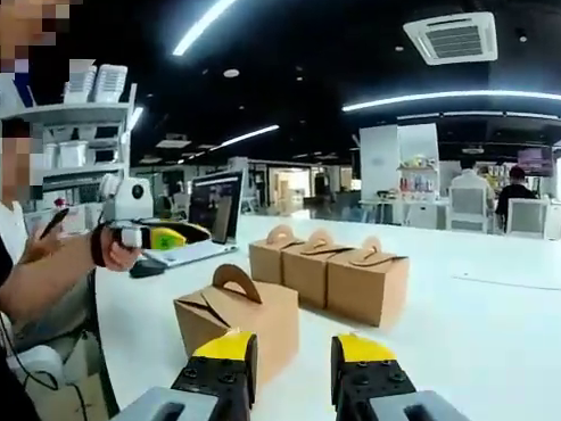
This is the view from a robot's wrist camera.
Q1. What distance separates the surface at (464, 71) from the camera?
[A] 198.8 inches
[B] 128.4 inches
[C] 82.9 inches
A1. C

Q2. What distance separates the surface at (170, 101) from the camera?
[A] 209.1 inches
[B] 144.1 inches
[C] 303.6 inches
A2. B

Q3. What distance separates the surface at (196, 378) from the camera?
[A] 1.2 inches
[B] 2.5 inches
[C] 0.2 inches
[D] 0.5 inches
A3. B

Q4. What distance separates the surface at (486, 262) from the camera?
[A] 36.8 inches
[B] 25.6 inches
[C] 17.7 inches
A4. C

Q5. What distance separates the surface at (216, 181) from the camera?
[A] 22.2 inches
[B] 34.2 inches
A5. B

